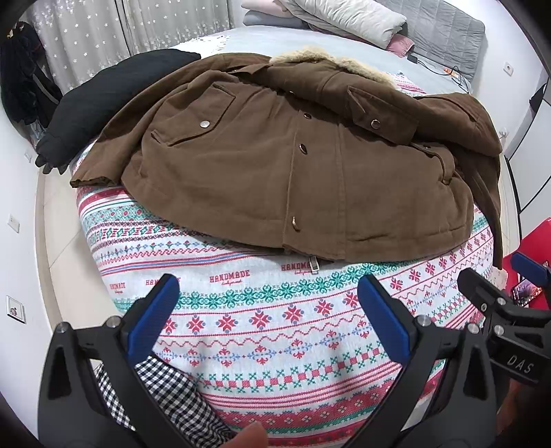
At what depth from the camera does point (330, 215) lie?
0.215 metres

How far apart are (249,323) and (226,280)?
49 millimetres

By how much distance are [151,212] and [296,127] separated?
8.86 inches

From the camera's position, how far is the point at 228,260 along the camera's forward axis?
0.216m

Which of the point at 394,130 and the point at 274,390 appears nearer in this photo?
the point at 274,390

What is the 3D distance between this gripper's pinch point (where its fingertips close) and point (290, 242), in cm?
7.8

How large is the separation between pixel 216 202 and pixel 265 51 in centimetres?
84.5

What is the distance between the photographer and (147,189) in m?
0.234

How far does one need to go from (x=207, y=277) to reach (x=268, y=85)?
31.0cm

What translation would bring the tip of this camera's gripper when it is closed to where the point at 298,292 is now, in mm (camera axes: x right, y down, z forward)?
(30, 36, 69)

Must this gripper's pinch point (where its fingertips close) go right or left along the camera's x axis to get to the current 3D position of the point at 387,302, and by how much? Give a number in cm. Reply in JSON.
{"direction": "right", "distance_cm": 5.7}

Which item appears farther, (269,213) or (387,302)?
(269,213)

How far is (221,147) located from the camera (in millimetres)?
249

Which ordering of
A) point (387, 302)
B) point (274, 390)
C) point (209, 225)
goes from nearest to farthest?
point (387, 302), point (274, 390), point (209, 225)

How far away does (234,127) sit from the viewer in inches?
10.19

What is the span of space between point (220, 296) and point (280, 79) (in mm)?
328

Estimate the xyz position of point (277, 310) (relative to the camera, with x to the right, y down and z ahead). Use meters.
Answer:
(0.009, 0.086, 0.190)

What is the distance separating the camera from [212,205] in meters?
0.218

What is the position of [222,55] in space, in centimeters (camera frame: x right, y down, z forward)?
(-8.8, -31.6, 31.3)

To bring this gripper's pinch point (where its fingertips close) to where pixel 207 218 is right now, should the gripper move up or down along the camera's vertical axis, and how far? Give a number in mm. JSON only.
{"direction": "up", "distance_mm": 36}

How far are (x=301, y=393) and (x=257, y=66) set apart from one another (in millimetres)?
460

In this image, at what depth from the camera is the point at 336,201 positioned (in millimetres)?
221

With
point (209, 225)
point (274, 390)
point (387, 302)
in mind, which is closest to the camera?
point (387, 302)

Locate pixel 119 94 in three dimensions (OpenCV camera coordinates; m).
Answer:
(-0.396, -0.332, 0.386)

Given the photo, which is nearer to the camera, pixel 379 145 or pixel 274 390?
pixel 274 390

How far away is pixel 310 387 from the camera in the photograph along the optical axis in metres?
0.148

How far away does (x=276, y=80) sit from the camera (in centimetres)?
29.7
